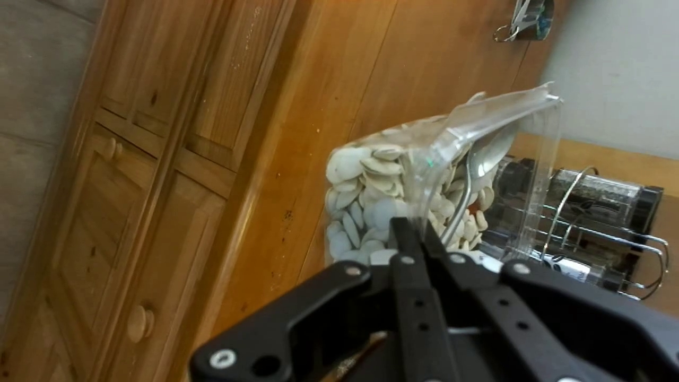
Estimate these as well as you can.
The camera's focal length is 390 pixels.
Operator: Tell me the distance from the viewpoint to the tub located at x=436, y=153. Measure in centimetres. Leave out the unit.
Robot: 16.6
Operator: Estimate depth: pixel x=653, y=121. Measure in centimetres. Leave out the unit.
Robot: 60.1
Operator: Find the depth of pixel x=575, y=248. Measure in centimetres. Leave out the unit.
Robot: 39.7
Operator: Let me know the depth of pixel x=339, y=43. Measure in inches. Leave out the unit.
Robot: 13.8
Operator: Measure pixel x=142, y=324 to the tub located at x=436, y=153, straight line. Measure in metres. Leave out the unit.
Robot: 0.463
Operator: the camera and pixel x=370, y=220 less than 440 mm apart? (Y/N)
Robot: Y
